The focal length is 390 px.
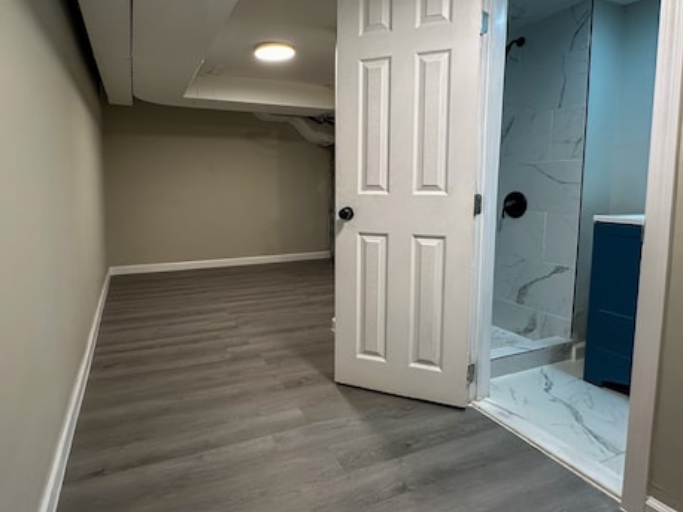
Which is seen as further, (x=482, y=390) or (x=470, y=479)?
(x=482, y=390)

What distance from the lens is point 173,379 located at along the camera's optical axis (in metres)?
2.24

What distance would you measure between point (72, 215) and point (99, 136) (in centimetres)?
216

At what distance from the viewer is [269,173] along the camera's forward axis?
5.44 meters

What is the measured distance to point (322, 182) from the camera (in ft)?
19.3

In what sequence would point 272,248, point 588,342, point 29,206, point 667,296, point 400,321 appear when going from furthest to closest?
point 272,248
point 588,342
point 400,321
point 667,296
point 29,206

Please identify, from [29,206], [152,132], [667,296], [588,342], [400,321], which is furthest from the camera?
[152,132]

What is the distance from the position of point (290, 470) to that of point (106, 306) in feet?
8.99

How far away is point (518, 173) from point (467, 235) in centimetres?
147

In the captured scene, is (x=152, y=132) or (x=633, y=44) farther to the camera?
(x=152, y=132)

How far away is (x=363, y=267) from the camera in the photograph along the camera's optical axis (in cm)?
208

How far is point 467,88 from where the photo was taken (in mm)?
1757

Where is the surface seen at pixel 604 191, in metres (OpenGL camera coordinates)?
(1.71, 0.44, -2.77)

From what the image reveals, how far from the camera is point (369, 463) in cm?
168

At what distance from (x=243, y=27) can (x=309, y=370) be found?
238cm

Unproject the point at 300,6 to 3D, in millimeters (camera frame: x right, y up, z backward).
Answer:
(-262, 1564, -2301)

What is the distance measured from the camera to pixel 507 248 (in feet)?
10.5

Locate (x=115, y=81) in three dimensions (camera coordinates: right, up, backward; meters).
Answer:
(-1.92, 1.48, -3.00)

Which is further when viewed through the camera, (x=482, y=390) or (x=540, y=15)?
(x=540, y=15)

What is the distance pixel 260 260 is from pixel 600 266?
4.09m

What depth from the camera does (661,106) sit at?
1.30 m

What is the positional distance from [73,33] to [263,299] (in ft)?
8.68

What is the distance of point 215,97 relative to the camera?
388 centimetres
